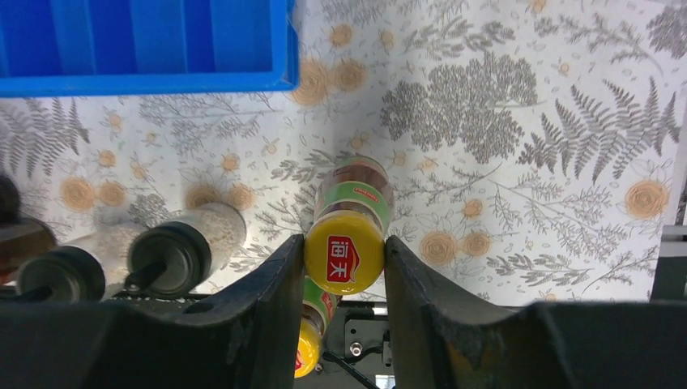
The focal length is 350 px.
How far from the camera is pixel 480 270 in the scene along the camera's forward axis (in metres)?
0.380

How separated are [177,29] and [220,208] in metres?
0.185

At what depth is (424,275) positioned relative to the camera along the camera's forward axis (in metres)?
0.097

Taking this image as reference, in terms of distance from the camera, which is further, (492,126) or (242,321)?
(492,126)

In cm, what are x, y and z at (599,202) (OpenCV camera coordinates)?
(26.2, 0.4, 35.9)

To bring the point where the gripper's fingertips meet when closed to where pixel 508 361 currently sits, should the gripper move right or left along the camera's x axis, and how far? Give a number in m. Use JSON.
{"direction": "right", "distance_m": 0.019}

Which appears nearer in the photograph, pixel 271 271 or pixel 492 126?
pixel 271 271

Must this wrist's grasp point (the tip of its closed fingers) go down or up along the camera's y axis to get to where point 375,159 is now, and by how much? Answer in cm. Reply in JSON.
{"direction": "up", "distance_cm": 5.9}

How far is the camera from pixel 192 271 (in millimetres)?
283

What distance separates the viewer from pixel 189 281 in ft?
0.937

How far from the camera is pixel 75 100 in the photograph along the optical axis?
37.2 centimetres

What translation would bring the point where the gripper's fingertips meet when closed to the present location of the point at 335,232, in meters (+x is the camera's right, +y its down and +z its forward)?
(-0.003, -0.005, -0.014)

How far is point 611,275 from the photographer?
372 mm

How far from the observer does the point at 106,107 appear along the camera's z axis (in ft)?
1.218

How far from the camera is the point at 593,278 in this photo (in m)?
0.374

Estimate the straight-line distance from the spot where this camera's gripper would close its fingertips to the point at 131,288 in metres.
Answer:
0.185

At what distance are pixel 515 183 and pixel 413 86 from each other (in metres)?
0.145

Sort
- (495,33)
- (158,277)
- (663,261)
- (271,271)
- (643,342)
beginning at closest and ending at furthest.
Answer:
(643,342) < (271,271) < (158,277) < (495,33) < (663,261)

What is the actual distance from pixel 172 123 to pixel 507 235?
14.76 inches

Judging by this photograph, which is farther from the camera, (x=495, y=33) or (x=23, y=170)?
(x=23, y=170)

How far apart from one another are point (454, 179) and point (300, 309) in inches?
11.01

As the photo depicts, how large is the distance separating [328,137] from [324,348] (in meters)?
0.239

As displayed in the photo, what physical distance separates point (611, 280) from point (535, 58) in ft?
0.818

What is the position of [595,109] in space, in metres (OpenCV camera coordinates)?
(0.246, -0.088, 0.343)

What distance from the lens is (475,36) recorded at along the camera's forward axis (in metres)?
0.337

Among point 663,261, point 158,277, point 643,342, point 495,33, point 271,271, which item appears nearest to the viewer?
point 643,342

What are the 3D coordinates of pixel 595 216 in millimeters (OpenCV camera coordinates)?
(259, 19, 362)
